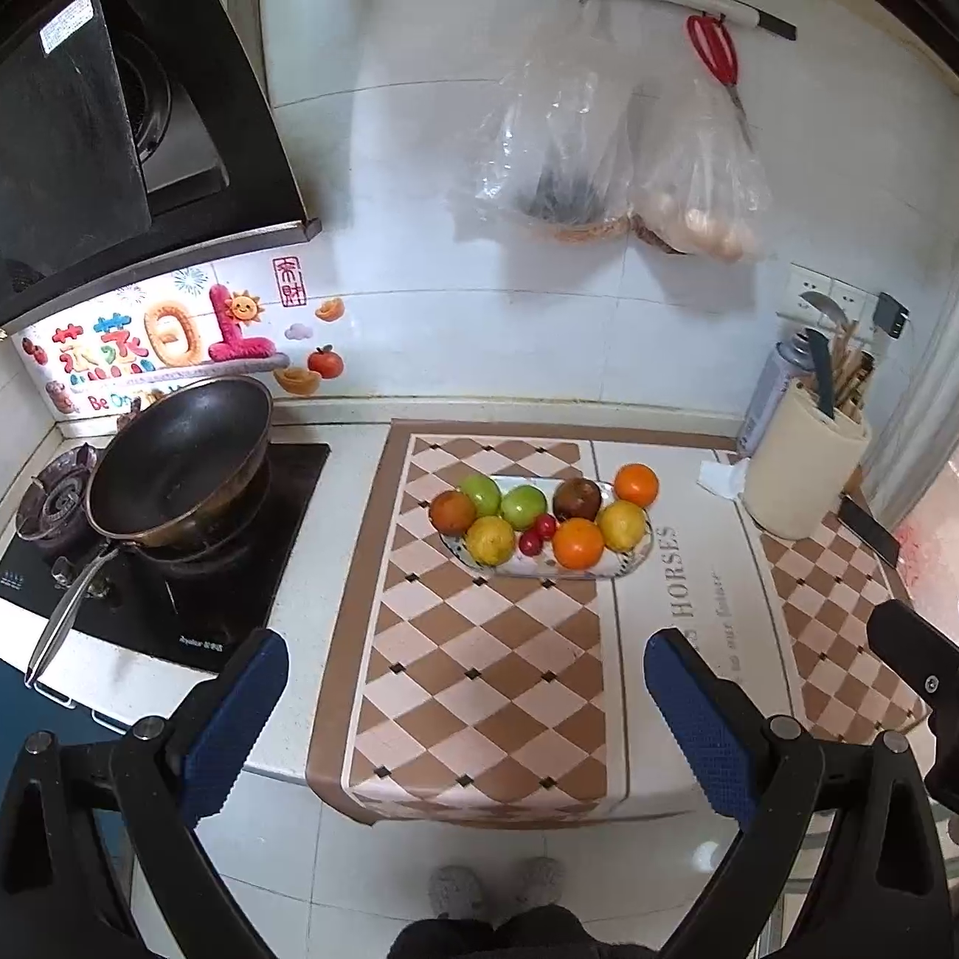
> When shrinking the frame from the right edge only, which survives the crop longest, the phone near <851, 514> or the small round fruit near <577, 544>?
The small round fruit.
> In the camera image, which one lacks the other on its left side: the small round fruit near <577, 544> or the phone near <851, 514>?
The small round fruit.
